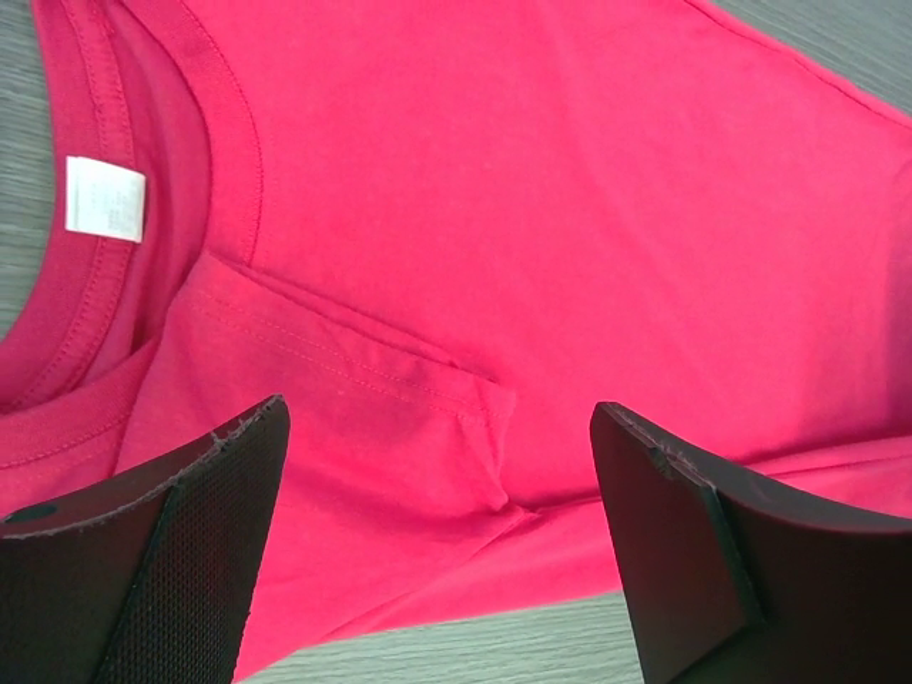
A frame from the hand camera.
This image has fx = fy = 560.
Output the position of the white label relative to the camera: x, y, z in mm, axes x right, y down, z forward. -> (-122, -53, 193)
